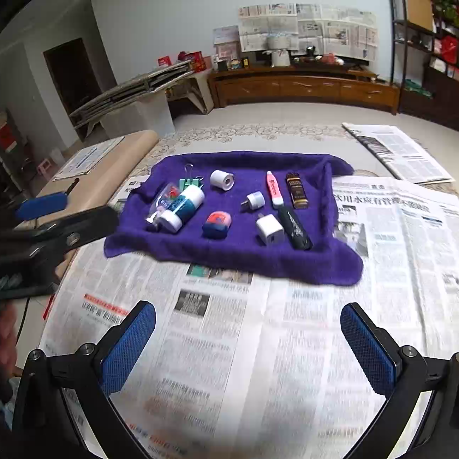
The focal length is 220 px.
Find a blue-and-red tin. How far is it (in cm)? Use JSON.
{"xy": [216, 223], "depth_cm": 29.1}
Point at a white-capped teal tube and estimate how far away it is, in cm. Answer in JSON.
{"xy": [184, 208], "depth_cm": 30.9}
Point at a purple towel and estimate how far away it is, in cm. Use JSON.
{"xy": [230, 254], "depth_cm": 25.0}
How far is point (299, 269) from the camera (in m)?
0.23
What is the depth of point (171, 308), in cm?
24.8
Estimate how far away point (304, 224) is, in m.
0.29
